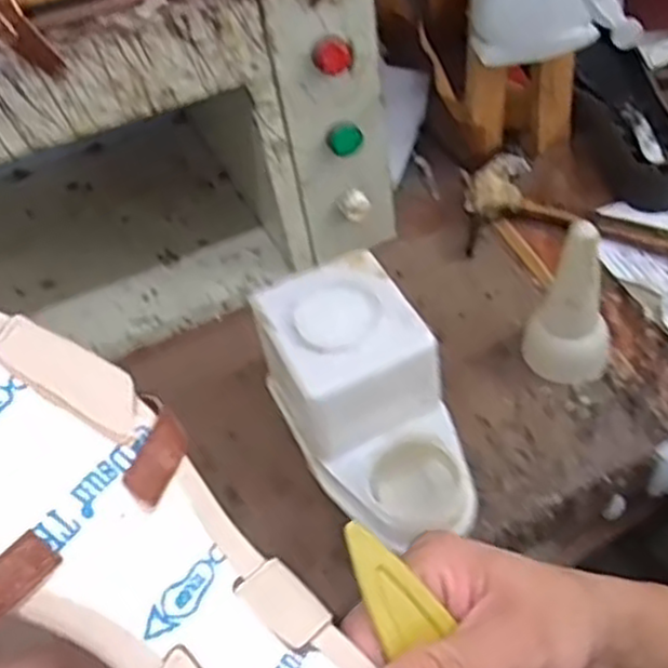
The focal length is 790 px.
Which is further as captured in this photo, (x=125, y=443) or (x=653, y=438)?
(x=653, y=438)

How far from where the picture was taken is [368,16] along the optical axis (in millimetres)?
578

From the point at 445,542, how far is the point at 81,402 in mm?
137

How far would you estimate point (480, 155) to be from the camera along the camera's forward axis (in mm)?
797

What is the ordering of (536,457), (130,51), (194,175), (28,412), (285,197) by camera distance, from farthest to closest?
(194,175), (285,197), (536,457), (130,51), (28,412)

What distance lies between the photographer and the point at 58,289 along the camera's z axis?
75.8cm

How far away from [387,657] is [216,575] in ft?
0.218

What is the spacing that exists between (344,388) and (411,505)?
4.00 inches

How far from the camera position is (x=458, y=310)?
27.03 inches

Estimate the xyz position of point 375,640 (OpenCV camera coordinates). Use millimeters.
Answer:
(15, 105, 273)

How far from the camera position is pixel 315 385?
20.67 inches

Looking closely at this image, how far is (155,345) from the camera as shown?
707 mm

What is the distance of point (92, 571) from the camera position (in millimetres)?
238

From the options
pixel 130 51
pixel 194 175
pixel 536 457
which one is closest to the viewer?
pixel 130 51

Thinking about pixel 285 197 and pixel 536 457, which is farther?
pixel 285 197

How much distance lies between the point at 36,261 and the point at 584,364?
0.519 metres

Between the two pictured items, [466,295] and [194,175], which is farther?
[194,175]

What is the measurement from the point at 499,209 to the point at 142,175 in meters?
0.380

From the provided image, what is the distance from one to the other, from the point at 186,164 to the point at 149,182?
4.3cm

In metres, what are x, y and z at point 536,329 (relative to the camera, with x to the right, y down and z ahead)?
(0.166, -0.004, 0.632)

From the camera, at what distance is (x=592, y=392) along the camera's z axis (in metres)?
0.620

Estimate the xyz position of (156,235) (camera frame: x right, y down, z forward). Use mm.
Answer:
(-172, -97, 788)

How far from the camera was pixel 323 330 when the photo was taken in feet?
1.782
